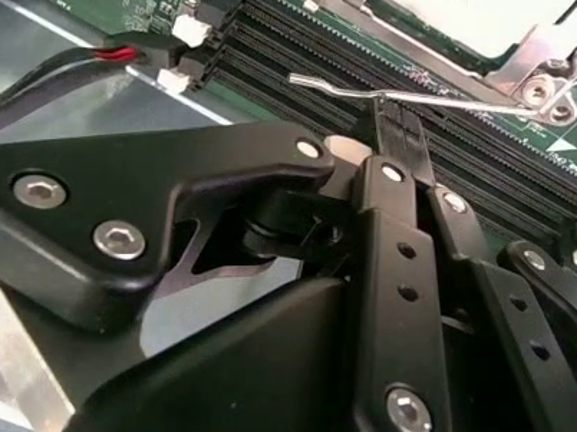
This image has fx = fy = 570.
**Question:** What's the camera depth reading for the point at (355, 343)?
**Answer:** I'd estimate 2.9 inches.

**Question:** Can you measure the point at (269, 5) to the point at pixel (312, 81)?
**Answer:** 1.1 inches

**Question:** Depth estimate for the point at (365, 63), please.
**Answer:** Somewhere near 6.6 inches.

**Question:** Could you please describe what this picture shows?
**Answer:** A black robotic gripper is reaching over a green circuit board with long dark slots, near a thin, bent metal rod.

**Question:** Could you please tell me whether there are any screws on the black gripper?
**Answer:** Yes, there are several.

